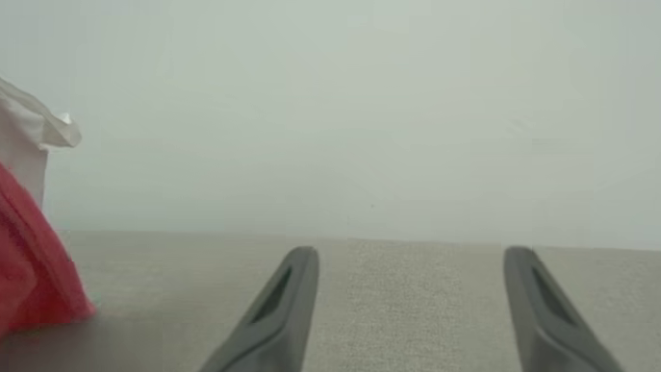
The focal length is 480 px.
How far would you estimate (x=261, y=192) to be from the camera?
688mm

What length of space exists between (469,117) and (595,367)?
0.55 m

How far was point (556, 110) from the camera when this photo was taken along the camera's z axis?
561 mm

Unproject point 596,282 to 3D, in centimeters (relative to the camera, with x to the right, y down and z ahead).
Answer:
(24.1, 8.6, 39.1)

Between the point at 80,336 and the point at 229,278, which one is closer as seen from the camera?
the point at 80,336

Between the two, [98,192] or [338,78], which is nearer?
[338,78]

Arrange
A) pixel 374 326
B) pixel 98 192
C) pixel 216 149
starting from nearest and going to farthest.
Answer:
pixel 374 326 < pixel 216 149 < pixel 98 192

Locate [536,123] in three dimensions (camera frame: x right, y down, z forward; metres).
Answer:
(0.259, -0.081, 0.572)

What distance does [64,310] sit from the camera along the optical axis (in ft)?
1.23

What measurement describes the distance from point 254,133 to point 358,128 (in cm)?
13.9

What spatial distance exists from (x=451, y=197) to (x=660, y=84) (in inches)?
11.45

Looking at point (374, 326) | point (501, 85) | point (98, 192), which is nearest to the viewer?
point (374, 326)

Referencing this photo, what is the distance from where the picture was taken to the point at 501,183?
609mm

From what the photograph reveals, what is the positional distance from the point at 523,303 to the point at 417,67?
1.732 feet

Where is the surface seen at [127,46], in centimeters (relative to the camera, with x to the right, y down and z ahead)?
(-25.0, -17.3, 65.2)

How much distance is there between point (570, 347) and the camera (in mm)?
72

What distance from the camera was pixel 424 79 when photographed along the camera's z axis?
22.99 inches

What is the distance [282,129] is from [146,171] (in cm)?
21.2

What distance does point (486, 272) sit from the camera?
0.42 meters

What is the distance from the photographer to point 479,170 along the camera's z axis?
24.00 inches

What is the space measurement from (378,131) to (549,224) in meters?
0.27

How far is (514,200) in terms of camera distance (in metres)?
0.61
